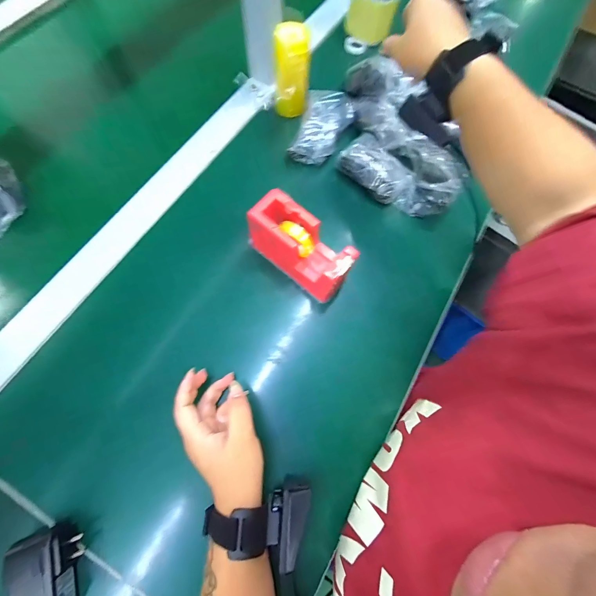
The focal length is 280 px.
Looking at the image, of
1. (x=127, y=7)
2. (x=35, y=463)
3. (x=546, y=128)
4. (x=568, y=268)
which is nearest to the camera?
(x=568, y=268)

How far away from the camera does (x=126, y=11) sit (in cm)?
59.2

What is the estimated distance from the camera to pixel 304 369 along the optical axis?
1.252 feet

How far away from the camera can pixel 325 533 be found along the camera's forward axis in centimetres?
30.8

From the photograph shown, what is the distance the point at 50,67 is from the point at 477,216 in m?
0.844

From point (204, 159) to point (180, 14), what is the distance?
478 mm

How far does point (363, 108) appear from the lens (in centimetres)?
43.0

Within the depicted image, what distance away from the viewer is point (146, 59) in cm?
66.0

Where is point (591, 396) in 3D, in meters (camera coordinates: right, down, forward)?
(0.171, 0.057, 0.164)

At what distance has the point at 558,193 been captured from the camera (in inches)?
9.80

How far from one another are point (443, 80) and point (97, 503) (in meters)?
0.699

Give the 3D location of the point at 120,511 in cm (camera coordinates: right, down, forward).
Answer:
(-27.7, 33.3, 43.6)

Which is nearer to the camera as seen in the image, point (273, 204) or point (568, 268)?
point (568, 268)

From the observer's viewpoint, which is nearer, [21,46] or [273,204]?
[273,204]

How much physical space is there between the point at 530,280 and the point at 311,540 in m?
0.333

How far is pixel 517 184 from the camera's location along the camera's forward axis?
0.271 m

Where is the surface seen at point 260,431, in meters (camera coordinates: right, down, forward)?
(-0.046, 0.163, 0.342)

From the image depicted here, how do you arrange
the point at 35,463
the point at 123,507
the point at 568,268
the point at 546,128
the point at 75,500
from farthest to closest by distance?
1. the point at 123,507
2. the point at 75,500
3. the point at 35,463
4. the point at 546,128
5. the point at 568,268

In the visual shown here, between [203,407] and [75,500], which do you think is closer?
[203,407]

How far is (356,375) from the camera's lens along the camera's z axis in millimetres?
379

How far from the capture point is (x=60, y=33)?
55.2 centimetres

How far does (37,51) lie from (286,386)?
786 mm

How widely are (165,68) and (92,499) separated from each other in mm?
902
